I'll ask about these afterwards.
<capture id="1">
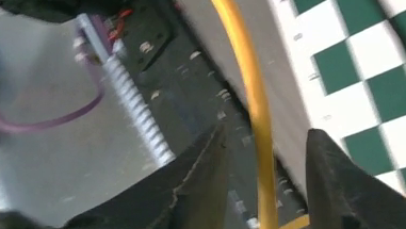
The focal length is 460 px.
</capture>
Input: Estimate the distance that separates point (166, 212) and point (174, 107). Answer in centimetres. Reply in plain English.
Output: The 3D distance between point (166, 212) and point (174, 107) comes to 42.5cm.
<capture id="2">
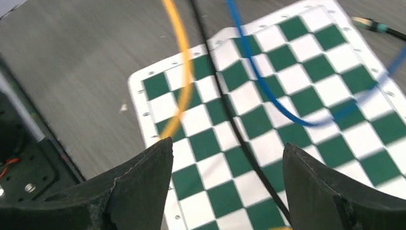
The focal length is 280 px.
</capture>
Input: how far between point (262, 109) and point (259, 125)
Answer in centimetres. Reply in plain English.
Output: distance from point (262, 109) to point (259, 125) is roughly 2.3cm
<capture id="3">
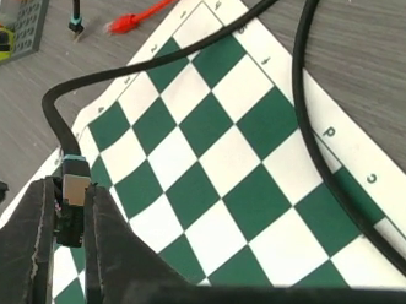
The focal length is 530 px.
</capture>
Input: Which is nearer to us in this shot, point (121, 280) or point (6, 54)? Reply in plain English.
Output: In the comparison between point (121, 280) and point (6, 54), the closer to the camera is point (121, 280).
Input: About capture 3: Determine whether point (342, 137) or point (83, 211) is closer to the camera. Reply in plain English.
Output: In the depth comparison of point (342, 137) and point (83, 211), the closer one is point (83, 211).
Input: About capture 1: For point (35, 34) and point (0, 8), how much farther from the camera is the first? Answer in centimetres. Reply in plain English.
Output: The camera's distance to point (35, 34) is greater than its distance to point (0, 8) by 25.1cm.
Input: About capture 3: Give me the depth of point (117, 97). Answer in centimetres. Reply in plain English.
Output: Point (117, 97) appears at a camera distance of 46.6cm.
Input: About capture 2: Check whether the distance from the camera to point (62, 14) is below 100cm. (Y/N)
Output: Y
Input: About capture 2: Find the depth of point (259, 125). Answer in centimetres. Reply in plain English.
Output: The camera sees point (259, 125) at a depth of 35.5cm.
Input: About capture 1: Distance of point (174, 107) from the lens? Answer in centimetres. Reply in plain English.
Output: Point (174, 107) sits 50.5cm from the camera.
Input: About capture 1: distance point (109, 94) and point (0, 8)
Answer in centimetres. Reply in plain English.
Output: The straight-line distance between point (109, 94) and point (0, 8) is 17.2cm.
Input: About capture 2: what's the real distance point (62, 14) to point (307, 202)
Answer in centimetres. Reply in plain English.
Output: Measured point to point, point (62, 14) and point (307, 202) are 54.7cm apart.
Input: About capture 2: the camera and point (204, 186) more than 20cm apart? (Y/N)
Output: Y
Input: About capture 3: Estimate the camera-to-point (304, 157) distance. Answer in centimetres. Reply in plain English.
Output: Relative to the camera, point (304, 157) sits at a depth of 33.6cm.
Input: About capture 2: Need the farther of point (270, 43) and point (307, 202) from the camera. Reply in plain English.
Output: Between point (270, 43) and point (307, 202), the object deeper in the scene is point (270, 43).
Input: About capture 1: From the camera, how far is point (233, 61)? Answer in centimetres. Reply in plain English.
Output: Relative to the camera, point (233, 61) sits at a depth of 44.6cm.
